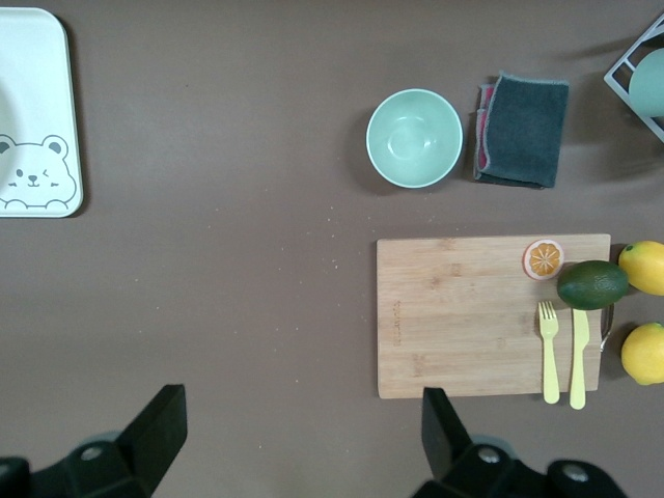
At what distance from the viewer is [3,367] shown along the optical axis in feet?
1.965

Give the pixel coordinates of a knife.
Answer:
(579,358)

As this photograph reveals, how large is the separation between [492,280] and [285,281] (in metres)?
0.294

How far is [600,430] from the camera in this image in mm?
621

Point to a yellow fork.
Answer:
(549, 348)

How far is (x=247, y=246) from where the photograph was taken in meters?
0.572

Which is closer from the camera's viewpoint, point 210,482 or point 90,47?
point 90,47

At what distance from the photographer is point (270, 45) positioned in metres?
0.529

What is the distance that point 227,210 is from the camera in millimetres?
564

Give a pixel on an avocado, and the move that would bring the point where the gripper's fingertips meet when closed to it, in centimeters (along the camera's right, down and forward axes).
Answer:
(591, 285), offset (34.1, -1.5, 34.8)

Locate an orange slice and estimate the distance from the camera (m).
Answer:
(545, 259), 0.558 m

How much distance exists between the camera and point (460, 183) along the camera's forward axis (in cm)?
55.9

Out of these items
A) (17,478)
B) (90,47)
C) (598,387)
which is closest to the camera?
(17,478)

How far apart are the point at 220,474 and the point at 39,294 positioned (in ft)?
1.272

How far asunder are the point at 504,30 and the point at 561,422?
582 mm

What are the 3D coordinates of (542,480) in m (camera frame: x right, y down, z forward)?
(0.052, 0.058, 0.100)

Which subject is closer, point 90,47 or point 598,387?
point 90,47

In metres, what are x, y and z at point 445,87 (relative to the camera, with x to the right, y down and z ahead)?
(0.150, -0.220, 0.539)

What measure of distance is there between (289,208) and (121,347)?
0.328 m

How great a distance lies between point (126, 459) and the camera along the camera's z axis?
0.111 m

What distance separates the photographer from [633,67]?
530 millimetres
